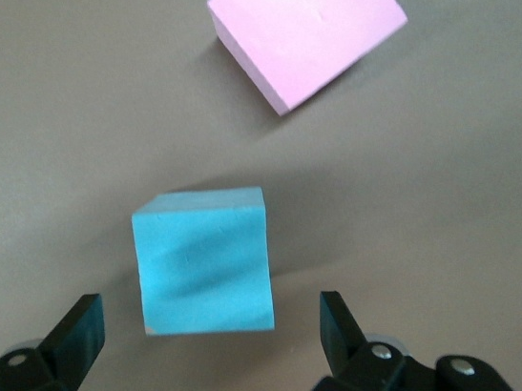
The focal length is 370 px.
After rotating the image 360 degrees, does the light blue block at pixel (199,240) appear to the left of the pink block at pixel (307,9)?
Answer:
yes
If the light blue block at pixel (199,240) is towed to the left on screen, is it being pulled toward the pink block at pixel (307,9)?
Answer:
no
